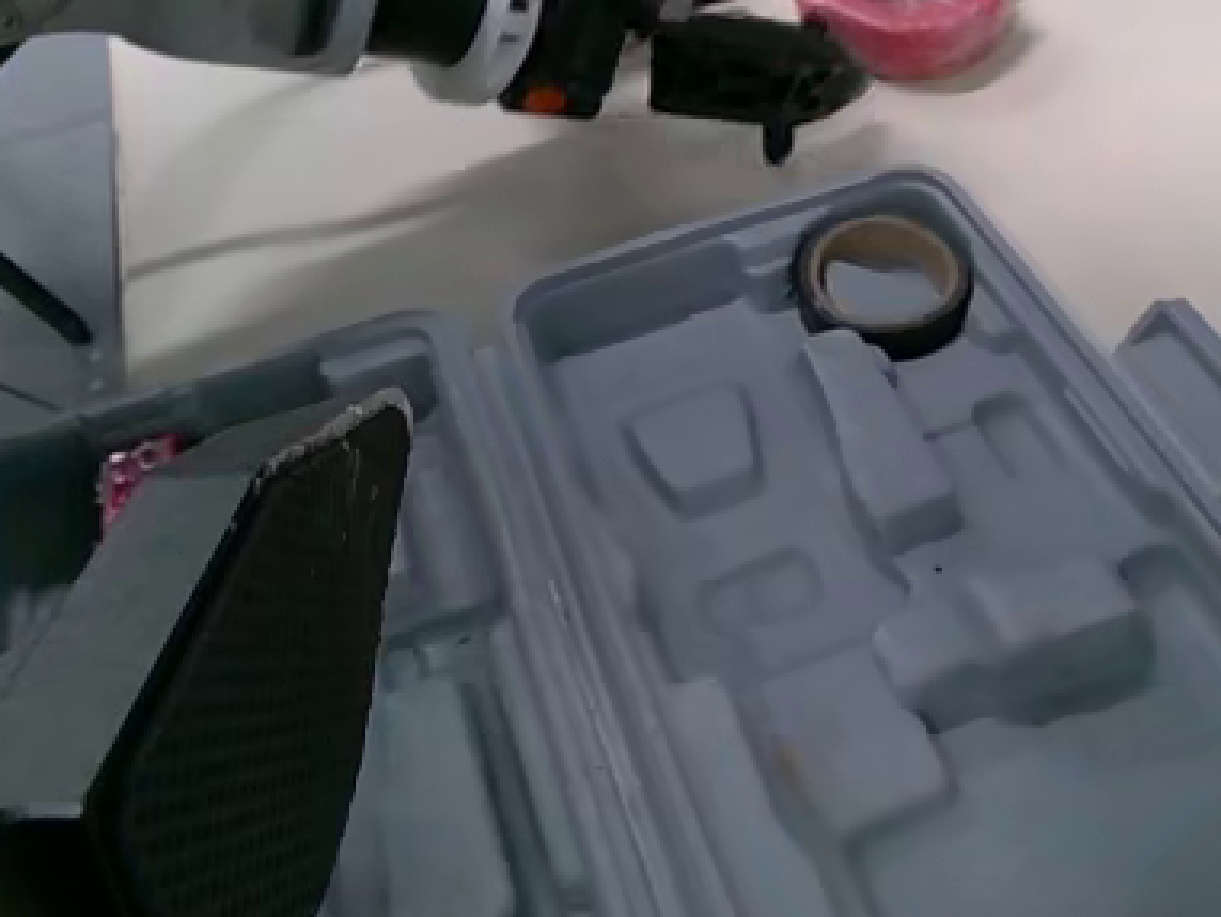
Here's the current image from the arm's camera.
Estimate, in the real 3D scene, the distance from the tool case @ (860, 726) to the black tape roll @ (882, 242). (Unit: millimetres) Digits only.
129

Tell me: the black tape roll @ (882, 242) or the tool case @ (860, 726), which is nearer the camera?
tool case

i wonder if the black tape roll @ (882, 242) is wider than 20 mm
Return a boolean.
True

